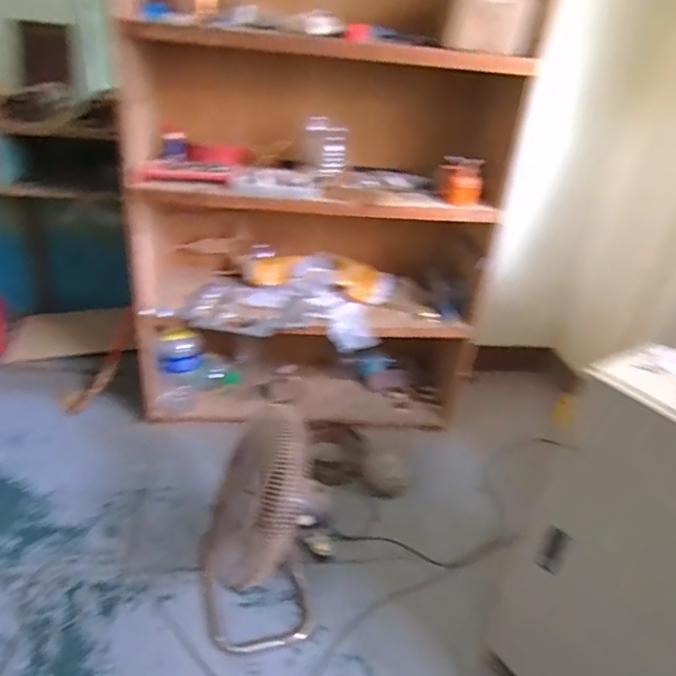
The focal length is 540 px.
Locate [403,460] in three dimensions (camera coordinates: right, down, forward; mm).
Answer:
(253, 472, 2077)

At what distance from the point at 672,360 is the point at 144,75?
1.64 meters

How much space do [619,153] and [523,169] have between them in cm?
38.6

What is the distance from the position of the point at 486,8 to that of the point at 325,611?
1757 mm

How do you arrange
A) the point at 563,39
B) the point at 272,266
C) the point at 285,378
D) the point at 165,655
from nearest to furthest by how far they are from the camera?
the point at 165,655 < the point at 563,39 < the point at 272,266 < the point at 285,378

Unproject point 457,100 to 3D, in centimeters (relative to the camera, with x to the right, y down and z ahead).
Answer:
(37.8, -75.3, 171.3)

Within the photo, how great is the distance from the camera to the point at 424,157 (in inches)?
72.83

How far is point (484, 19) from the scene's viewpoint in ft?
5.04

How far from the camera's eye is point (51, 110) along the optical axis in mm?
2180

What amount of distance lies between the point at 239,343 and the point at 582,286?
5.074 ft

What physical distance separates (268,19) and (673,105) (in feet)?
4.76

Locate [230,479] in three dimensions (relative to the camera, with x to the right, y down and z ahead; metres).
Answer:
(-0.296, 0.387, 1.476)

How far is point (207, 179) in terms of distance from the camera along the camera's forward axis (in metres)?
1.71

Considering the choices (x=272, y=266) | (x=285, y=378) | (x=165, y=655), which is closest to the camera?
(x=165, y=655)

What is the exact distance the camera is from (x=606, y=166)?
221.9 cm

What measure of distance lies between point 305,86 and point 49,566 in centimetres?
182.4

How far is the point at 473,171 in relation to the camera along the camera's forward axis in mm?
1801

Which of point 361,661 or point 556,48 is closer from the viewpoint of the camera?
point 361,661

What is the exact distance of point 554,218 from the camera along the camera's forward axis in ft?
7.96

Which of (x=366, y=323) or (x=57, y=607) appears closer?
(x=57, y=607)

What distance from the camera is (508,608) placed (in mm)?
1229

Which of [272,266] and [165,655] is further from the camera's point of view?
[272,266]

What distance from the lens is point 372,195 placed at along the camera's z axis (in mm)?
1842
